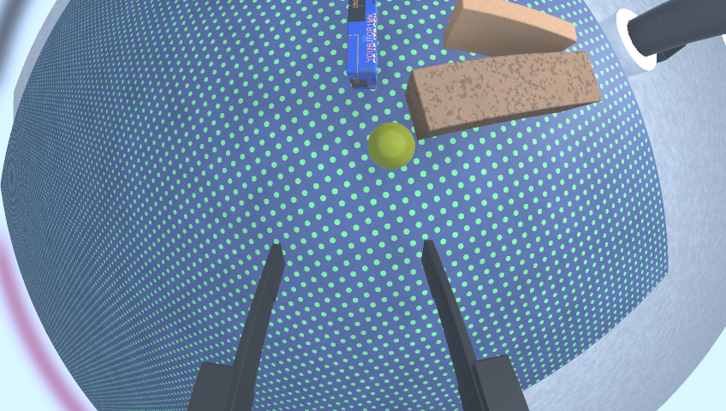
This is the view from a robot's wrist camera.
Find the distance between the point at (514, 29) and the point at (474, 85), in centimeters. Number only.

7.0

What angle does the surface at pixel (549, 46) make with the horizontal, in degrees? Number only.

90

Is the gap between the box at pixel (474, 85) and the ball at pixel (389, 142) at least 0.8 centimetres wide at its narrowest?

no

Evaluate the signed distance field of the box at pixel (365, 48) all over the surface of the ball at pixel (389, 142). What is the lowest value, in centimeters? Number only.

3.6

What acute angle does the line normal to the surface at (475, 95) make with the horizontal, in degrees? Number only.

90

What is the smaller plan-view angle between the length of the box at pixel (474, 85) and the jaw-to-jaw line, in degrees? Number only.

13

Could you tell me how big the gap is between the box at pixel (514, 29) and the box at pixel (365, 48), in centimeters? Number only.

6.3

